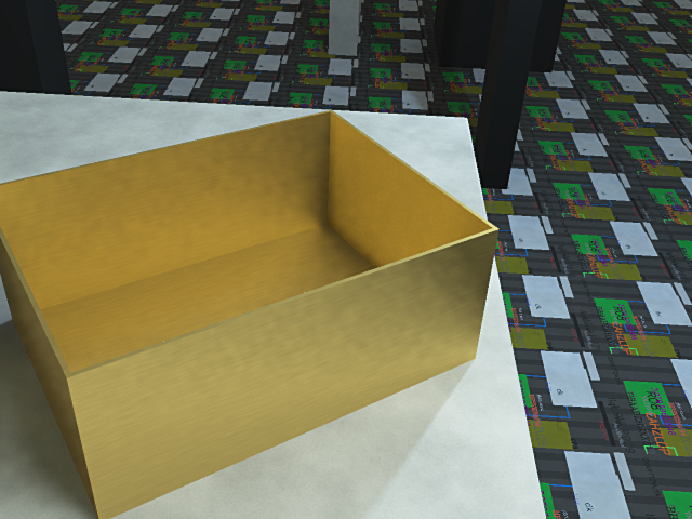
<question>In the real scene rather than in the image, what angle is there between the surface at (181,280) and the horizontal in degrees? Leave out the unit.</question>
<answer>0</answer>
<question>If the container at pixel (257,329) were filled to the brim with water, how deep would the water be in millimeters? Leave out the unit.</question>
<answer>94</answer>
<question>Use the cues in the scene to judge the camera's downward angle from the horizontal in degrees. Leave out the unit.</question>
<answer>35</answer>
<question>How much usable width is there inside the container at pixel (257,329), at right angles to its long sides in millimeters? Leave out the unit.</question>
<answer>174</answer>
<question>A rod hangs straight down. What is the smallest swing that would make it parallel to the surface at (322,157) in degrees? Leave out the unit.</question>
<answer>0</answer>
